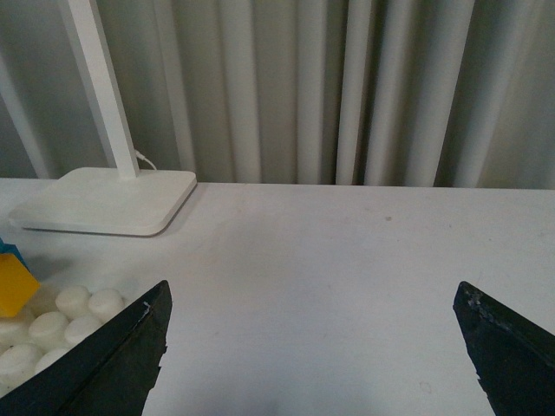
In this wrist-cam shot, is the yellow block right of the fingers? Return JSON.
=> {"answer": false}
Still short of the yellow block after the jaws advance 0.2 m straight ahead? Return JSON.
=> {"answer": false}
